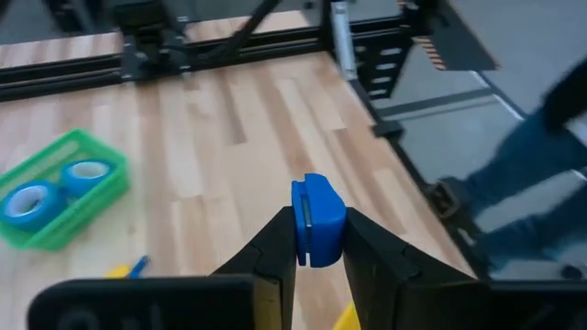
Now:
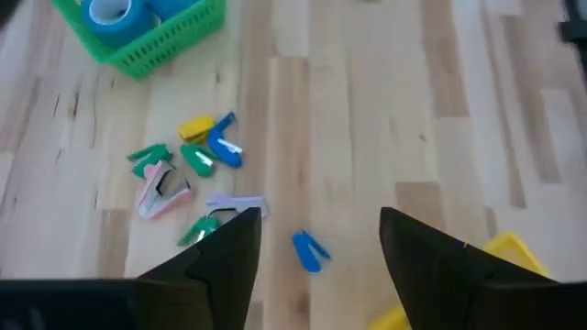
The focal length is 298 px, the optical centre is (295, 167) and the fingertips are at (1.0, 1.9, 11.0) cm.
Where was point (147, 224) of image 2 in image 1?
out of view
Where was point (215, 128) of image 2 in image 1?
[132, 272]
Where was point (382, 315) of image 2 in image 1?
out of view
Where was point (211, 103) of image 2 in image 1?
[126, 253]
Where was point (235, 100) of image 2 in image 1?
[146, 244]
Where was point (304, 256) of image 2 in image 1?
out of view
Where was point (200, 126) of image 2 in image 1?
[117, 274]
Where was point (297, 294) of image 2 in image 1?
out of view
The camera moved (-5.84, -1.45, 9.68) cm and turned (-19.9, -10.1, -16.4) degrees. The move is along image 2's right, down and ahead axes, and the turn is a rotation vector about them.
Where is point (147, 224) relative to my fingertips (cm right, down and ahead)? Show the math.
In image 1: out of view, so can't triangulate
Estimated depth ≈ 28.9 cm
Right of the camera = (x − centre x) × depth ÷ focal length = (147 − 295) × 28.9 ÷ 298 = -14.4 cm
Down from the camera = (y − centre y) × depth ÷ focal length = (224 − 167) × 28.9 ÷ 298 = 5.5 cm
From the fingertips = (right, down, depth) − fingertips = (-14.4, 5.5, 28.9) − (1.0, 1.9, 11.0) = (-15.4, 3.6, 17.9) cm
If I closed now, would that point be between the fingertips? no
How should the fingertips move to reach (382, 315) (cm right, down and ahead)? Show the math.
In image 1: out of view, so can't triangulate
Estimated depth ≈ 27.1 cm
Right of the camera ≈ 8.0 cm
Down from the camera ≈ 13.6 cm
From the fingertips = (right, down, depth) − fingertips = (8.0, 13.6, 27.1) − (1.0, 1.9, 11.0) = (7.0, 11.7, 16.1) cm
If I closed now, would that point be between the fingertips? no
